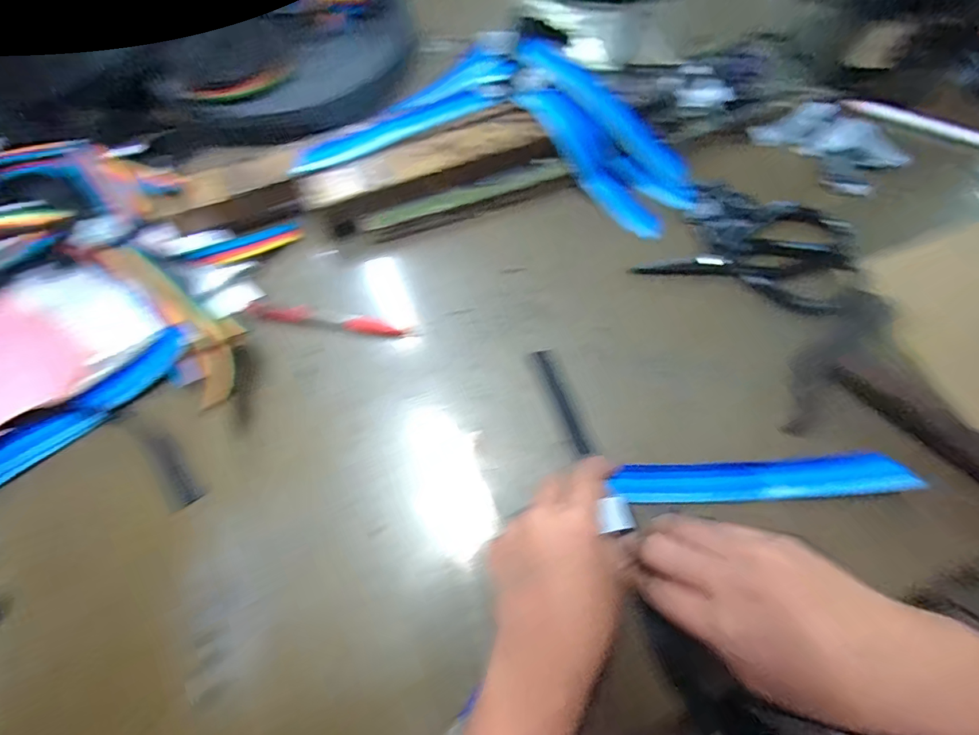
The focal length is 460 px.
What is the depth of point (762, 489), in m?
0.276
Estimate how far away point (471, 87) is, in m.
0.371
